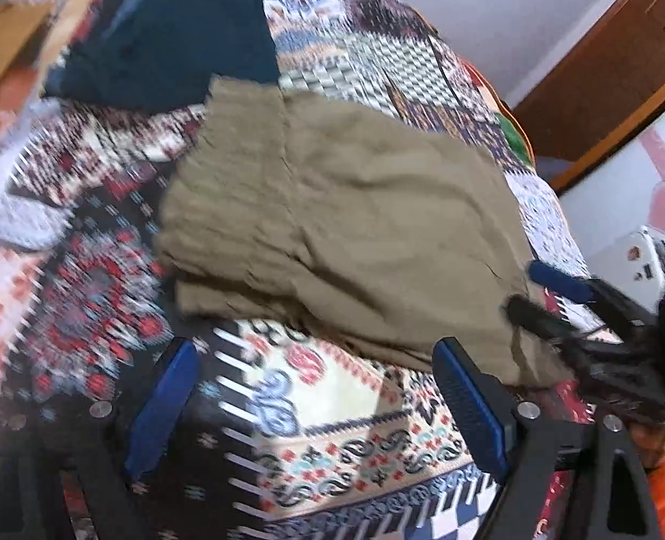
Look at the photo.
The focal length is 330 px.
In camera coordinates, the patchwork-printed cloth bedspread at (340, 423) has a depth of 124 millimeters.
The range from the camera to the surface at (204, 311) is 125 millimeters.
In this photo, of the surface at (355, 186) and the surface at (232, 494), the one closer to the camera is the surface at (232, 494).
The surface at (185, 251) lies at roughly 117 millimeters from the camera.
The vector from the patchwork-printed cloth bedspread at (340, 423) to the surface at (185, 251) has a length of 91 millimeters.
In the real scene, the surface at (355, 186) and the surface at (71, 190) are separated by 244 millimeters, point to point.
